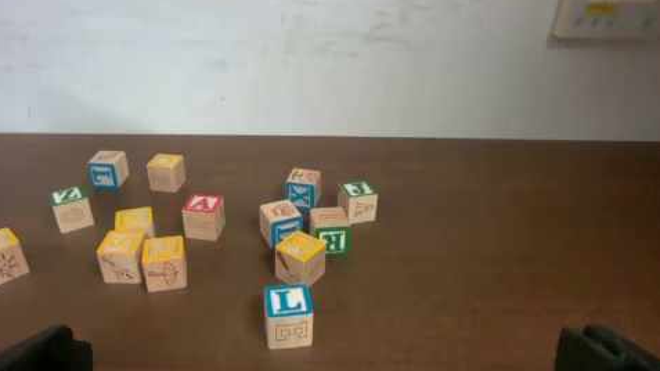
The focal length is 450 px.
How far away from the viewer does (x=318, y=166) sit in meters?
0.553

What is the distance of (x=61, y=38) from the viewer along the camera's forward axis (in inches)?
21.40

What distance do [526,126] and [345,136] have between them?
257mm

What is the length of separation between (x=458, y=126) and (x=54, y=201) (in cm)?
51.0

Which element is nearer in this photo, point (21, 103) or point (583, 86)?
point (21, 103)

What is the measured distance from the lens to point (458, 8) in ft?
1.859

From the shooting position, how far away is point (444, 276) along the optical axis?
384 mm

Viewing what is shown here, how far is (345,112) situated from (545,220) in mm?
285

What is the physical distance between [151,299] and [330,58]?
1.244ft

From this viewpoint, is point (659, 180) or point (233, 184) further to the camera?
point (659, 180)

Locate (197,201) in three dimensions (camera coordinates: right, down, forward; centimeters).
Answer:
(-12.3, 1.5, 40.8)

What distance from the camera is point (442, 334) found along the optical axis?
0.326 m

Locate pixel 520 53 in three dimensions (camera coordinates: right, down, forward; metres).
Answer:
(0.247, -0.172, 0.600)

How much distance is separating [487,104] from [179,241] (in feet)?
1.523

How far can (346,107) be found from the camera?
2.031 feet

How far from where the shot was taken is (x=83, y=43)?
0.550 meters

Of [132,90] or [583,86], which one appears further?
[583,86]

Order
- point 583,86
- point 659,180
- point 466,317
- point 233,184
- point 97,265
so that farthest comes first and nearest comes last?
point 583,86 → point 659,180 → point 233,184 → point 97,265 → point 466,317

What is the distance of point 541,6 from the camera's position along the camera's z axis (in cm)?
57.3

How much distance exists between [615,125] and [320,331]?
0.567m

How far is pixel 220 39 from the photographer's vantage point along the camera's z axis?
56.2 cm

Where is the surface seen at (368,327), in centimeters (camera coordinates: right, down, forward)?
(2.8, 10.3, 32.8)

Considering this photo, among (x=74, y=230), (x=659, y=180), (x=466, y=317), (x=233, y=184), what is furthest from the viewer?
(x=659, y=180)
